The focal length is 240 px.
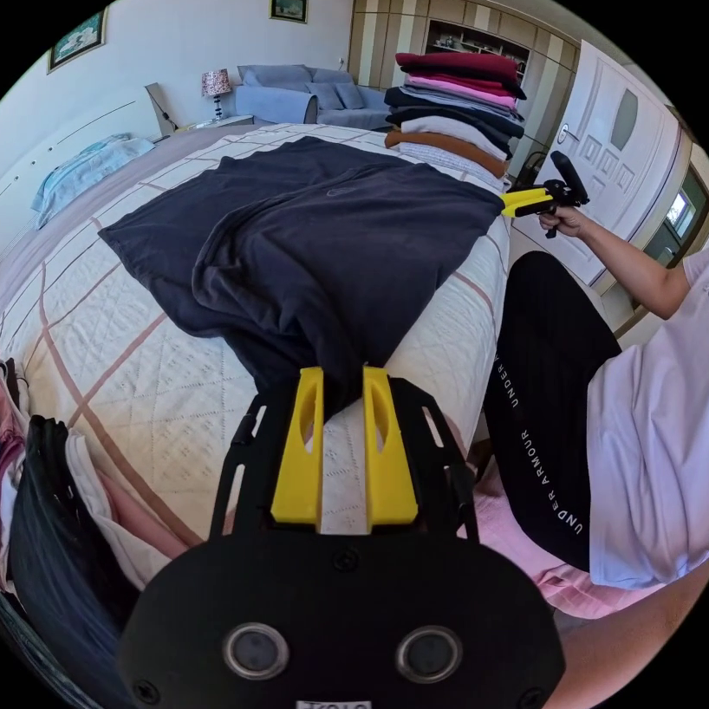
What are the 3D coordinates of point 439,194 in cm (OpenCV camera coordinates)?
(16.9, -31.2, 40.5)

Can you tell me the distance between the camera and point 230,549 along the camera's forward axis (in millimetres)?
41

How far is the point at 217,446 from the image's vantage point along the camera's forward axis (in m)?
0.16

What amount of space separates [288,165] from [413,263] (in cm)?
39.8

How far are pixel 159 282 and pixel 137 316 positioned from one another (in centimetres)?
5.2

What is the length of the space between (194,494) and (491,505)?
1.650 feet

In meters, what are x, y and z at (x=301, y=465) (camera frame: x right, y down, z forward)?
(-0.017, 0.036, 0.072)

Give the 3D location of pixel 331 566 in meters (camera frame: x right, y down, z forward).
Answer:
(-0.004, 0.047, 0.041)

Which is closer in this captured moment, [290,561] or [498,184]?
[290,561]

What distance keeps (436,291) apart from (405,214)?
15.2cm

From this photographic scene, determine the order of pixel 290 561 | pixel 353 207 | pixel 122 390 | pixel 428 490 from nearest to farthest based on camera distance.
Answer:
1. pixel 290 561
2. pixel 428 490
3. pixel 122 390
4. pixel 353 207

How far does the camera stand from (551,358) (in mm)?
384

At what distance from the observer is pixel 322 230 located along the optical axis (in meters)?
0.30

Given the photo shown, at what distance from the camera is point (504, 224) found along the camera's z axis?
50.4cm

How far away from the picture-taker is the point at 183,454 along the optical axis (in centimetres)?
15.2

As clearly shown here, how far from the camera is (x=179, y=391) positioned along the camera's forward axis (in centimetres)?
17.8

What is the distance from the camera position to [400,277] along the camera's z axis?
26.3 cm

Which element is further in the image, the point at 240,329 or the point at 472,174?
the point at 472,174

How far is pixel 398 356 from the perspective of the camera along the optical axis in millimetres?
225

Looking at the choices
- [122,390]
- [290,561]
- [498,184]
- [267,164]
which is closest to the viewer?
[290,561]

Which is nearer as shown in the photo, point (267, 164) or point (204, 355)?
point (204, 355)

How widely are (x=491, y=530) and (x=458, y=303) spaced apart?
17.07 inches

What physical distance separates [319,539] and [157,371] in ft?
0.75
